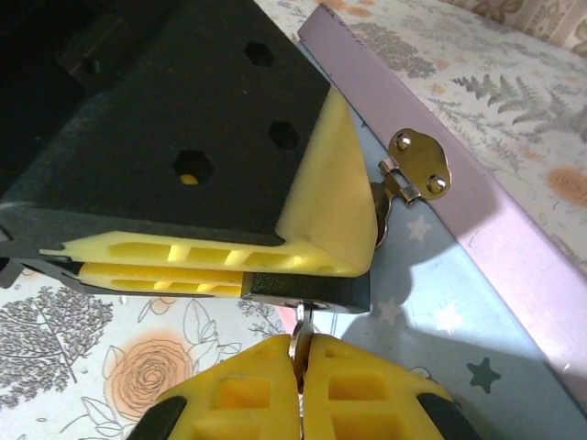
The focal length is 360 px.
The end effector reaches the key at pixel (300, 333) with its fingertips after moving 0.0 cm to the left, 1.2 cm up and 0.5 cm back.
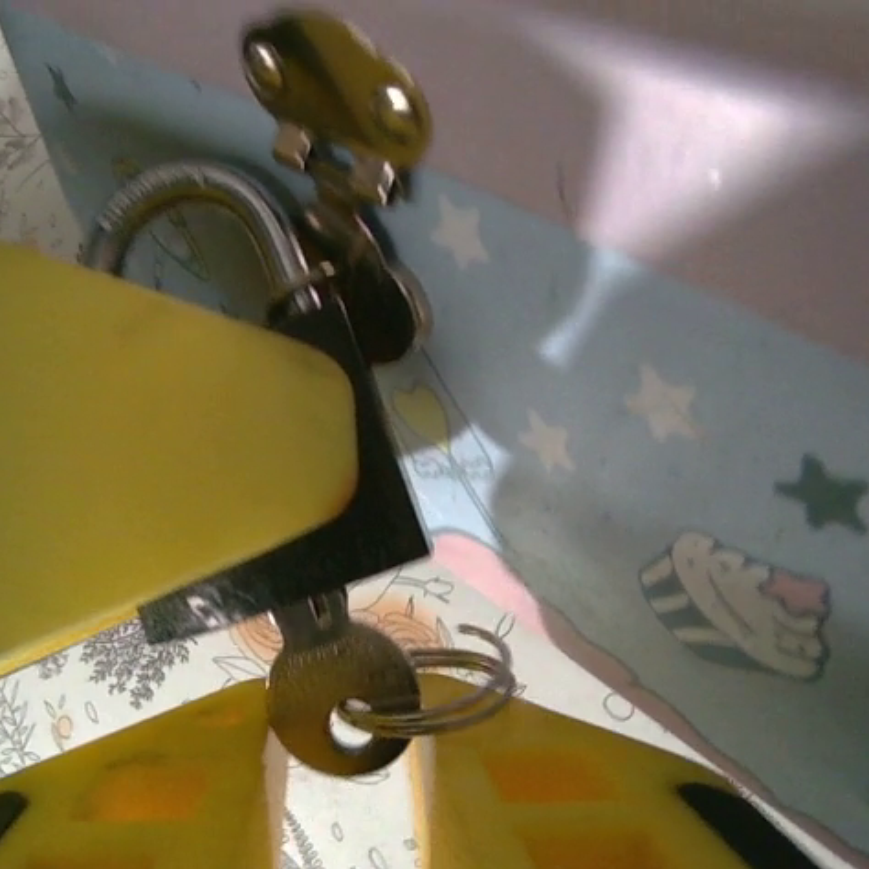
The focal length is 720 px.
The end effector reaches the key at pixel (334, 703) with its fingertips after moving 0.2 cm to the left, 1.1 cm up and 0.9 cm back.
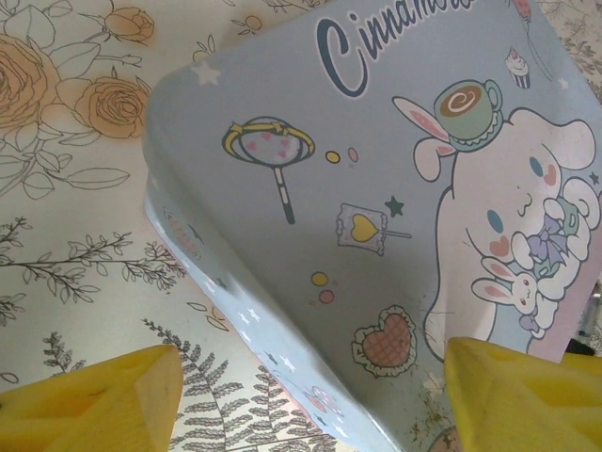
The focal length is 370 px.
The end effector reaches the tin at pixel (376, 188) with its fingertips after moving 1.7 cm to the right, 3.9 cm up and 2.0 cm forward.
